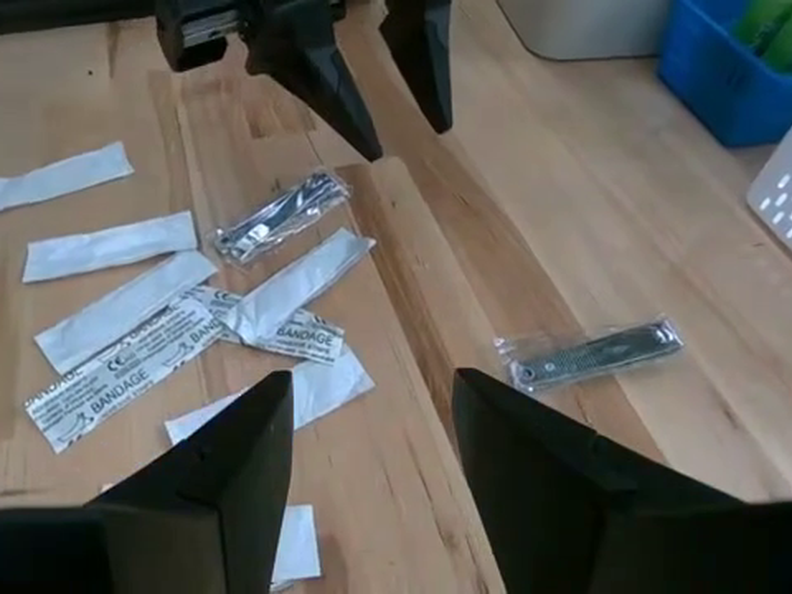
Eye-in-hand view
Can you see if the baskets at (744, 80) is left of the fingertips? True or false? false
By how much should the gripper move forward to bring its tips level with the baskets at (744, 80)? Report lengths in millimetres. approx. 251 millimetres
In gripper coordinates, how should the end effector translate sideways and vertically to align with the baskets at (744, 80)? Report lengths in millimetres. right: 239 millimetres, up: 66 millimetres
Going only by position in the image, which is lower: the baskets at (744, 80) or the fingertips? the fingertips
